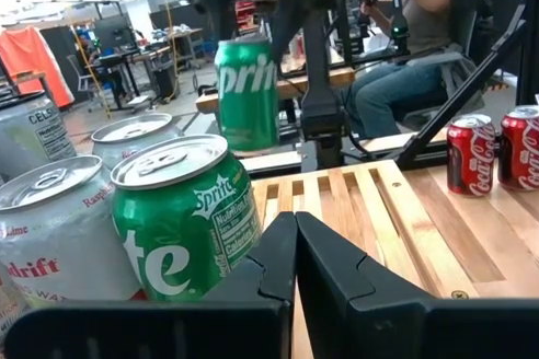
Assuming they are the same real size, which would fill less of this camera's frame, the red Coca-Cola can located at column 472, row 130 or the green can located at column 185, row 211?
Answer: the red Coca-Cola can
If someone accidentally deleted half the image and the green can located at column 185, row 211 survived, which half went, left or right?
Answer: right
If the image were flipped top to bottom before planning, on which side, right or left, would the red Coca-Cola can located at column 472, row 130 appear?
Answer: right
Suppose the green can located at column 185, row 211 gets flicked horizontally so it crosses the whole picture before leaving. Does it go left or right?
Answer: right
